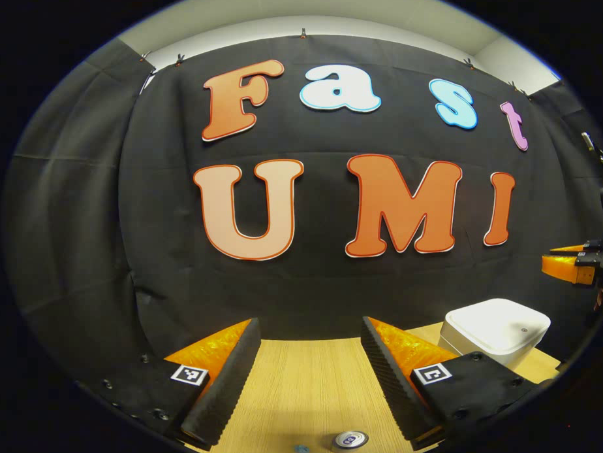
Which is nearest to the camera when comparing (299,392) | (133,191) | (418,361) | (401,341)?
(418,361)

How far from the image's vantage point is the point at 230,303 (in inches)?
23.60

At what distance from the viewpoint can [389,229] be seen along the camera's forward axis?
54.3 cm

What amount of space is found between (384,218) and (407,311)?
1.254 feet

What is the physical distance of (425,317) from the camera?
58.7 centimetres

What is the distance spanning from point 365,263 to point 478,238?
41.9cm

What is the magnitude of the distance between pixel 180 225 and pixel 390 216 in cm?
61.8

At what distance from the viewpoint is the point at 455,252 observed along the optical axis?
538 millimetres

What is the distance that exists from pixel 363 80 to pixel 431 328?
0.993 m

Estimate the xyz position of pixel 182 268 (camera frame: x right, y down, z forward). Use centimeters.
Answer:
(-38.2, 14.9, 57.8)

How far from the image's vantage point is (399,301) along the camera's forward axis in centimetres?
58.5

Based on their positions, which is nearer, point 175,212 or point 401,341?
point 401,341

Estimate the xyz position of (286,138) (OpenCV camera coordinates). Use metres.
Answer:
(-0.043, -0.269, 0.520)

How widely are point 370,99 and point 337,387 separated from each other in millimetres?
928

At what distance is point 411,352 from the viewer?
0.082m

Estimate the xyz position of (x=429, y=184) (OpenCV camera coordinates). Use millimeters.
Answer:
(372, -145, 516)

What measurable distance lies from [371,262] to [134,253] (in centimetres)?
71.3

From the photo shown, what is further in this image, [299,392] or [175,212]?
[175,212]

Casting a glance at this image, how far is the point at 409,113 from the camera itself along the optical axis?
48.7 centimetres

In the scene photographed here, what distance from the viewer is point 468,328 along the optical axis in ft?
0.770

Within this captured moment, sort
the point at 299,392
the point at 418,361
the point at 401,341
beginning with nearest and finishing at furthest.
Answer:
the point at 418,361
the point at 401,341
the point at 299,392

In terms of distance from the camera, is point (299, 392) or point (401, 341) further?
point (299, 392)

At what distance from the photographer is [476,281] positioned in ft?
1.717
